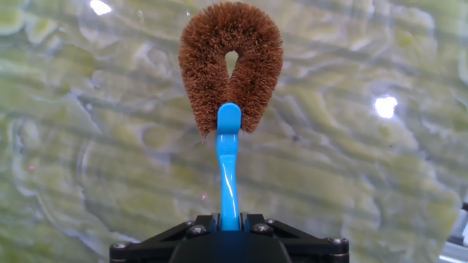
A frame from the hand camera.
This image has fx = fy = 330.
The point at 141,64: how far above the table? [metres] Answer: 0.000 meters
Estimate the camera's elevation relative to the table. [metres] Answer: 0.353 meters
